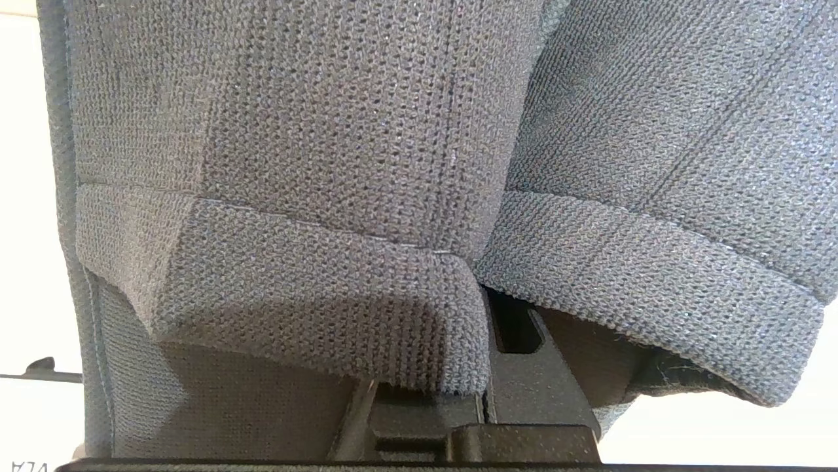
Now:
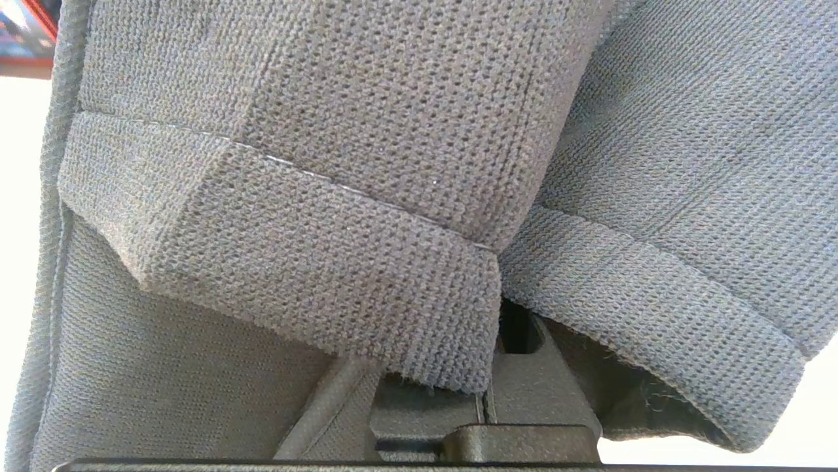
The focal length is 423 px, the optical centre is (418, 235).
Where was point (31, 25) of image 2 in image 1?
out of view
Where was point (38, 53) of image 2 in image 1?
out of view
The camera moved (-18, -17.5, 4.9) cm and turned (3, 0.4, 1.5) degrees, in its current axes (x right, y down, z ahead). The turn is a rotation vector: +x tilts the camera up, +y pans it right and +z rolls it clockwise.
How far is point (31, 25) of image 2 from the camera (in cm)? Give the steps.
Same point in image 1: out of view, so can't triangulate
Depth by eye ~ 67.0 cm
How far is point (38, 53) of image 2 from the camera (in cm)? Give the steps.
Same point in image 1: out of view, so can't triangulate
Depth by eye ~ 71.5 cm
